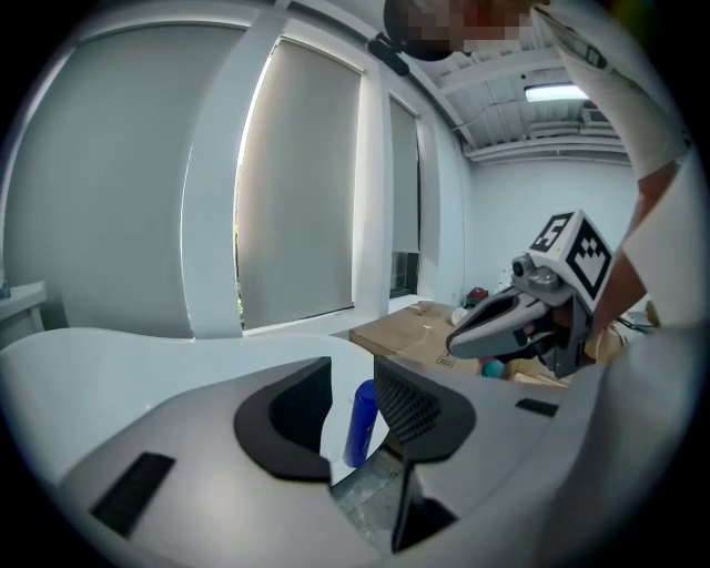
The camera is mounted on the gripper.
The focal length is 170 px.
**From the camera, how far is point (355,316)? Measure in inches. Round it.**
45 in or so.

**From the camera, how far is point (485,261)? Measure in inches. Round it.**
92 in or so.

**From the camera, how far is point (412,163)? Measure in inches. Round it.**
58 in or so.

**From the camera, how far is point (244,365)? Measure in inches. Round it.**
21 in or so.

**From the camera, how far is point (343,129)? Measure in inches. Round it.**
37 in or so.

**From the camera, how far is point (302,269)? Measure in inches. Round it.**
37 in or so.

